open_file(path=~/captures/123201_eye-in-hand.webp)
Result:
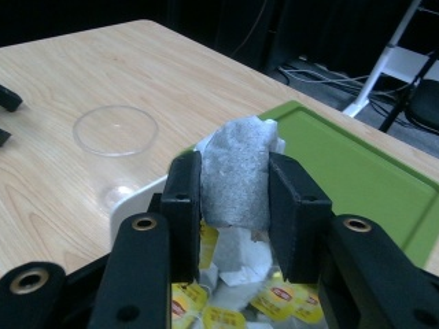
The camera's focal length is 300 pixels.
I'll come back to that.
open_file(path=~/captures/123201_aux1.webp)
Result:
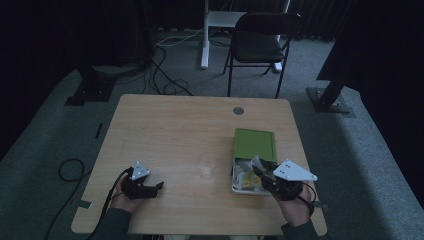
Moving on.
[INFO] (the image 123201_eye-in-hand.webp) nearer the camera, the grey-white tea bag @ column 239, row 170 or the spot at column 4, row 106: grey-white tea bag @ column 239, row 170
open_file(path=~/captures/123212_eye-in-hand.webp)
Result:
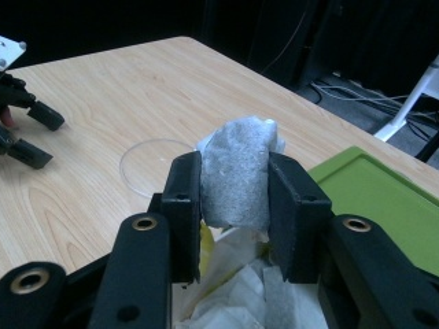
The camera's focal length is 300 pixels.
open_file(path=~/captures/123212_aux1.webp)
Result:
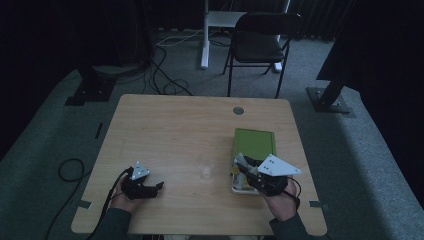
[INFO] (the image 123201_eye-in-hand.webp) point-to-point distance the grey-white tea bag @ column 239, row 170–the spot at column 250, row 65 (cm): 171.1
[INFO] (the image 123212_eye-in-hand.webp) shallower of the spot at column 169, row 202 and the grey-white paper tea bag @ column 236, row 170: spot at column 169, row 202
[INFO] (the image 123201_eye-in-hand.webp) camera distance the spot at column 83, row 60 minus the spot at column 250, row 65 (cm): -118.6
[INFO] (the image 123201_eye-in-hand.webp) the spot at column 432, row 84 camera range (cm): 117.6
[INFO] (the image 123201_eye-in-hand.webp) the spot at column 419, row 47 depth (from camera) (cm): 168.4
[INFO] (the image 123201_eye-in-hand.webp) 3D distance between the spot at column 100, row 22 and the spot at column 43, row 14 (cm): 24.4
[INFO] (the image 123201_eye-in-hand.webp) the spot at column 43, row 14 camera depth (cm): 94.6
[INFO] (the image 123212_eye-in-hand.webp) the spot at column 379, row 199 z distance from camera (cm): 22.0
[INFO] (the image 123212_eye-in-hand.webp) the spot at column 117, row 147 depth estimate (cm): 38.6
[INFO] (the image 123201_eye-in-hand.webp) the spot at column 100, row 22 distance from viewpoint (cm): 115.2
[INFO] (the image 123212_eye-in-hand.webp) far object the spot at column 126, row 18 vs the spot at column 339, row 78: spot at column 339, row 78
